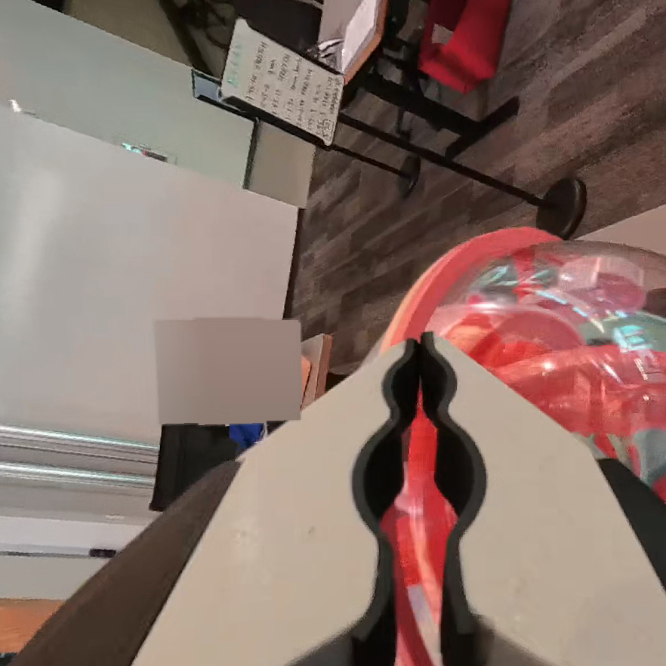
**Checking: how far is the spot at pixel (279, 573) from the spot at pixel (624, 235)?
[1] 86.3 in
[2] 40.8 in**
2

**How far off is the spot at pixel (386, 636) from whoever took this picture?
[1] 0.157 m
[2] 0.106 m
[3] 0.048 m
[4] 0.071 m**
4

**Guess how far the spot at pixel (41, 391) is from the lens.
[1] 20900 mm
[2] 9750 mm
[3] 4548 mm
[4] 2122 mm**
3

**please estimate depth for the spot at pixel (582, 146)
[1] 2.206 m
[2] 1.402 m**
1

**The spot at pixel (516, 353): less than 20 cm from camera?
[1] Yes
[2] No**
1

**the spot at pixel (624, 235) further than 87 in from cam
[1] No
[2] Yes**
1

